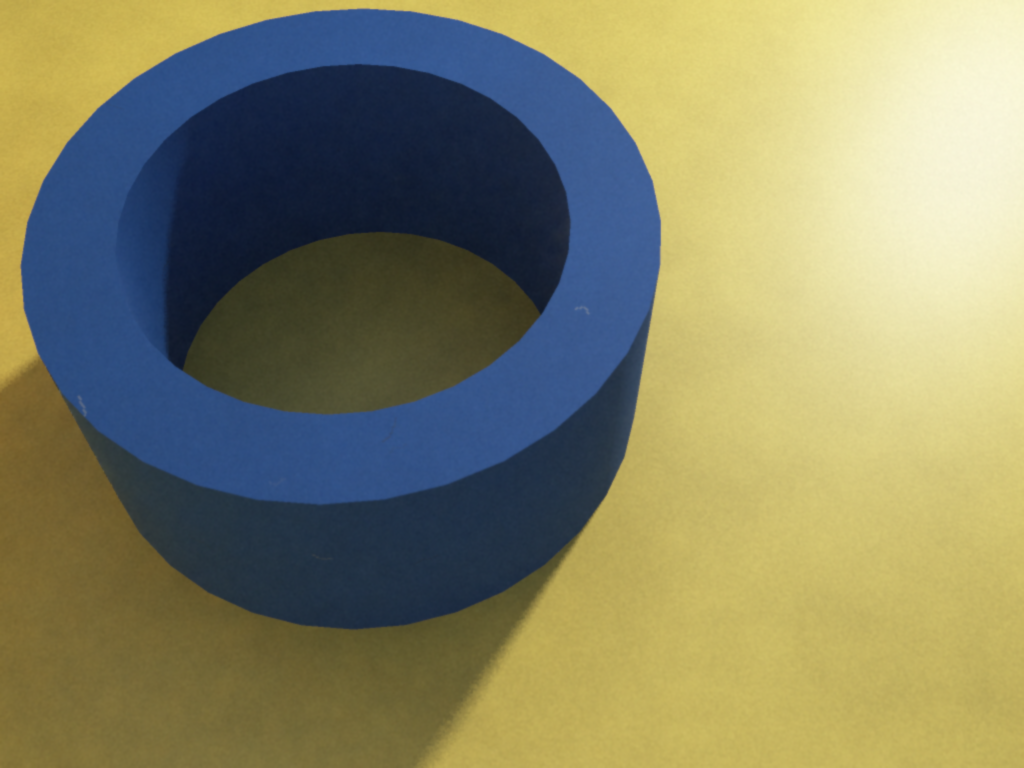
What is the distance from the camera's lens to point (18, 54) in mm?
299

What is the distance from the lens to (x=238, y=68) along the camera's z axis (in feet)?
0.749

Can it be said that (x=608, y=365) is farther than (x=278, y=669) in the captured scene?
No

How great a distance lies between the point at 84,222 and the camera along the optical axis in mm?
208

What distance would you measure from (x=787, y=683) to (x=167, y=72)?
15.6 centimetres

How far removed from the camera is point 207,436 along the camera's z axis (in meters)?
0.186

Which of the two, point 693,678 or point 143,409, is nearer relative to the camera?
point 143,409

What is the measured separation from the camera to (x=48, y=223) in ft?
0.682

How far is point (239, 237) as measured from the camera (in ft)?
0.830

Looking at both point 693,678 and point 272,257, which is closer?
point 693,678

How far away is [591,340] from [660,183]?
0.093 metres

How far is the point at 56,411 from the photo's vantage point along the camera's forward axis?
0.244 meters

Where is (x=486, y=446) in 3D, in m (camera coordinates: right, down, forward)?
(-0.004, 0.009, 0.185)

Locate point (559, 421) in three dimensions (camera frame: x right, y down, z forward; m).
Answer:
(0.007, 0.006, 0.188)

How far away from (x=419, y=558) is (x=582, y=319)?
1.83 inches

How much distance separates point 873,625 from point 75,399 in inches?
5.54

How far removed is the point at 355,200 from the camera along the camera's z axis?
0.260 meters

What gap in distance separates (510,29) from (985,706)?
7.41 inches

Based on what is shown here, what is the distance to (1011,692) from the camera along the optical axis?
0.214m

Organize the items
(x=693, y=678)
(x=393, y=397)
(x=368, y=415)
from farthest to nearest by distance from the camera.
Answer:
1. (x=393, y=397)
2. (x=693, y=678)
3. (x=368, y=415)

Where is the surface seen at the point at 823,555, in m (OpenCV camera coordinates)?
(0.057, 0.032, 0.228)

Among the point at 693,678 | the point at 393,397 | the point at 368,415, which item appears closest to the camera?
the point at 368,415

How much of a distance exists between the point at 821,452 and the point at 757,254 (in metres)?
0.049
